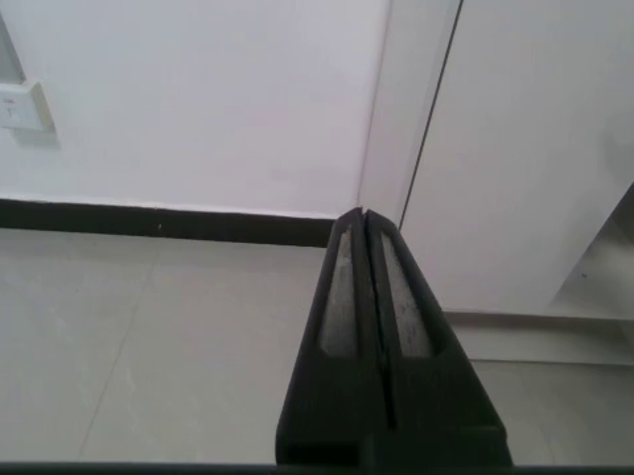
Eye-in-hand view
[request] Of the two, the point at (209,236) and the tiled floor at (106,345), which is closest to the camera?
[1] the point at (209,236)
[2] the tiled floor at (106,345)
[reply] [2]
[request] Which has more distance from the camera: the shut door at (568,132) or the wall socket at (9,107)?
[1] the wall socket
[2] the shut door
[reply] [1]
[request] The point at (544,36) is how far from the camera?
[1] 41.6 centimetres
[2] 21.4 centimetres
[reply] [1]
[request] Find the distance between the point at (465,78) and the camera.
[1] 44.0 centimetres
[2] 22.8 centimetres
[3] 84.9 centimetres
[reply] [1]
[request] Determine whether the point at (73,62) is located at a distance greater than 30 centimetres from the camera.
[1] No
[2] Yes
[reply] [2]
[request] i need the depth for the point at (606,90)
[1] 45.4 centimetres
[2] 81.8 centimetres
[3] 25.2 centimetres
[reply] [1]
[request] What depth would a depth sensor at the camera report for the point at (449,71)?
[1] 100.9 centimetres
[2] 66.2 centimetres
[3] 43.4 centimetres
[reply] [3]
